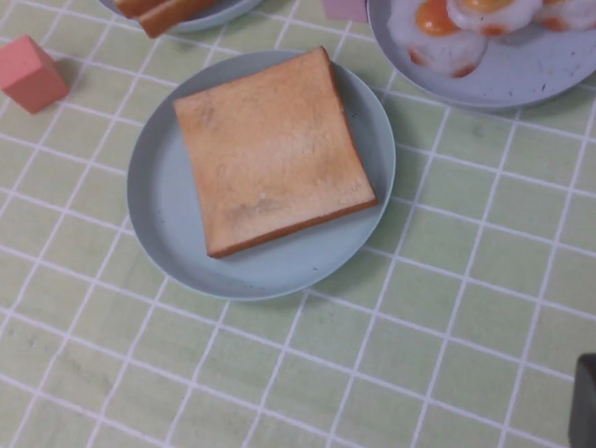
### In a mirrored copy of the camera image, which side of the egg seen at (444,47) would the salmon cube seen at (31,81) appear on: left or right?
Right.

### Should someone behind the camera, looking the same way, grab the egg seen at (444,47) with their right or left hand to avoid reaching across their body?
Right.

